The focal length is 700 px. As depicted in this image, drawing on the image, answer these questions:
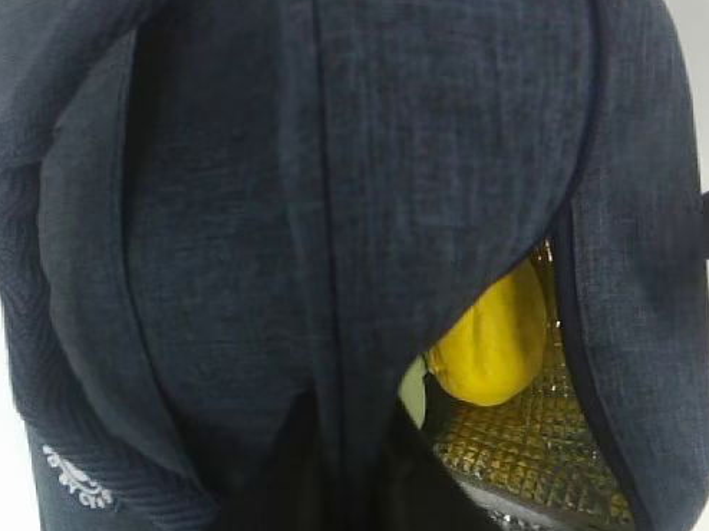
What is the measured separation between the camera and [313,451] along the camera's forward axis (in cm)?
9.8

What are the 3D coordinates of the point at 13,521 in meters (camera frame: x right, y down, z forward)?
(-0.116, 0.087, 0.240)

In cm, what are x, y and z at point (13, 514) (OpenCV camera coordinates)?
(-11.6, 8.5, 24.0)

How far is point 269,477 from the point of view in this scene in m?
0.089

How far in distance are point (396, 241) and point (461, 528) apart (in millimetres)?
36

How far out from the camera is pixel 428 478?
90 millimetres

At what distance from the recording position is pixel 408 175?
9.3 centimetres

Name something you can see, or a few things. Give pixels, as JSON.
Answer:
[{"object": "yellow lemon", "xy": [491, 339]}]

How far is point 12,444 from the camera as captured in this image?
24.0 centimetres

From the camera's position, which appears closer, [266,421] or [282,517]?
[282,517]

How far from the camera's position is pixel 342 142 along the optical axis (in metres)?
0.091

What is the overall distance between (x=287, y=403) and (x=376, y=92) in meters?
0.049

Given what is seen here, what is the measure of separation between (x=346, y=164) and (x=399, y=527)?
0.045 metres

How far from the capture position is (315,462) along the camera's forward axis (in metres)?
0.096

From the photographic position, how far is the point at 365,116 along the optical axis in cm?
9.2

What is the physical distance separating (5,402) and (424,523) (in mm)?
202
